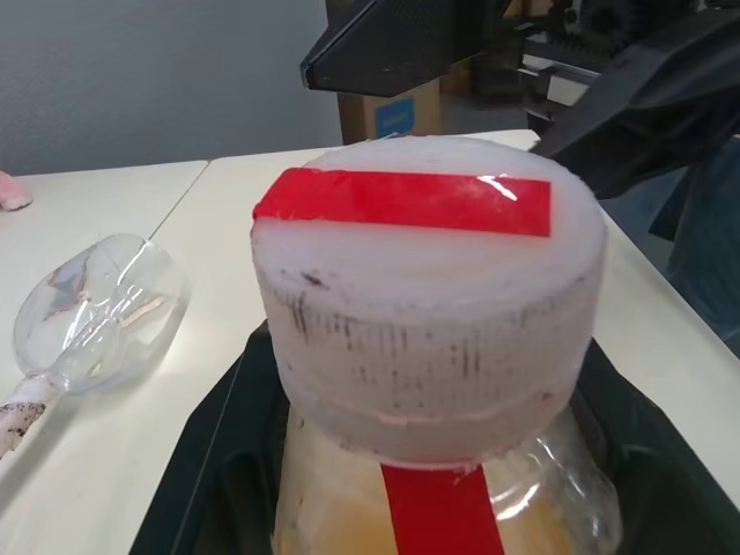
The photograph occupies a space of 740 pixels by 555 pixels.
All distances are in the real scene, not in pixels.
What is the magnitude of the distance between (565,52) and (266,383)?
11.9cm

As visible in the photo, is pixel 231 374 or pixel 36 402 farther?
pixel 36 402

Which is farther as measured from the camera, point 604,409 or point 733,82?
point 733,82

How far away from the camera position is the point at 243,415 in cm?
6.4

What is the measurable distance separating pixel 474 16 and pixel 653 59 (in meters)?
0.053

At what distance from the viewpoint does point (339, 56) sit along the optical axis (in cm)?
11.6

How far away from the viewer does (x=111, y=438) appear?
0.798ft

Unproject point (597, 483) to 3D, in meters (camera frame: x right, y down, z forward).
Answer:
(0.032, 0.028, 0.063)

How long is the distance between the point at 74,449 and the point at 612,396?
0.268 metres

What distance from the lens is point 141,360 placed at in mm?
287

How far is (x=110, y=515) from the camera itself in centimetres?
20.9

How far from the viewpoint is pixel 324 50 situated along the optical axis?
0.114 meters

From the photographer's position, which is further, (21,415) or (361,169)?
(21,415)

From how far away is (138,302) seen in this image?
0.331m

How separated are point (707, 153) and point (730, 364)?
18.2 centimetres

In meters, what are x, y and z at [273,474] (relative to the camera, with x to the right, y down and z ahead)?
(-0.013, 0.027, 0.063)

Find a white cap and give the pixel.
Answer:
(428, 290)

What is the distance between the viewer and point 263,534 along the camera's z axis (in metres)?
0.066
